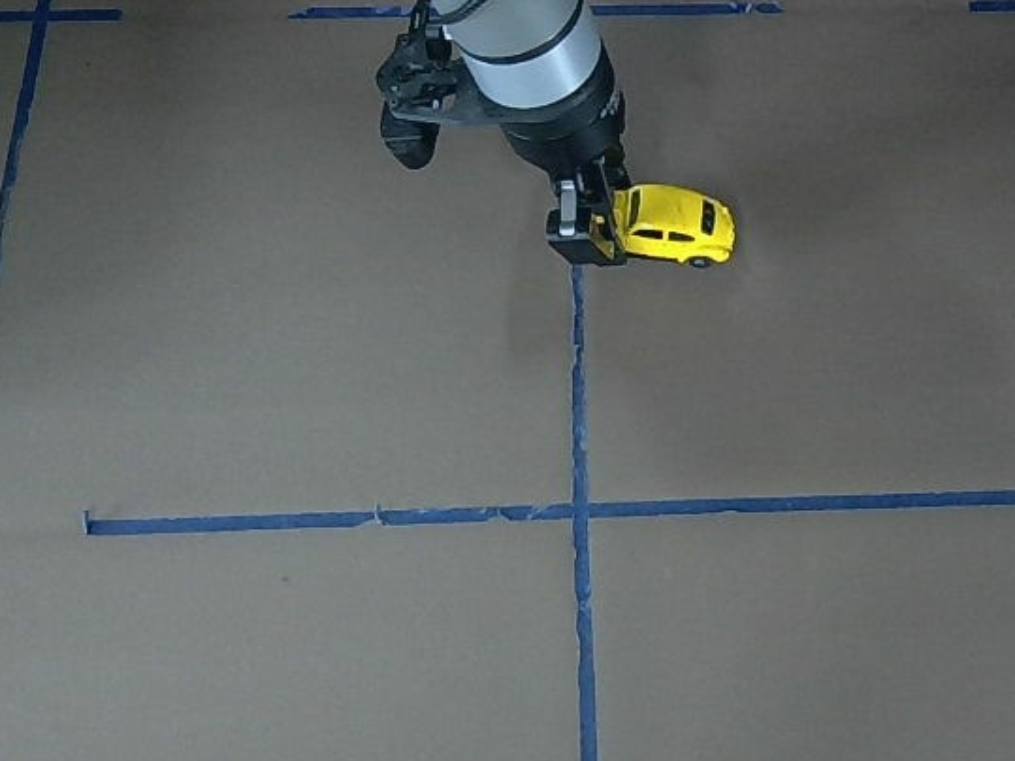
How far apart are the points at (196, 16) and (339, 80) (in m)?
0.123
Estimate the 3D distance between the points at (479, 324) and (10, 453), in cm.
31.0
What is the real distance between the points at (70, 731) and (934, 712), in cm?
51.4
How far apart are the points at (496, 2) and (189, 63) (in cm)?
41.9
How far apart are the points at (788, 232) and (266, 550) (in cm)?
41.1
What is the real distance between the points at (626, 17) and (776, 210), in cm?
20.2
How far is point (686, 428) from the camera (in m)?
0.858
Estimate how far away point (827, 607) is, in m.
0.815
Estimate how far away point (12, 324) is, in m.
0.871
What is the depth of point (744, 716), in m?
0.787
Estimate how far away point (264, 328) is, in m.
0.880
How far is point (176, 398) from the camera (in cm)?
85.2
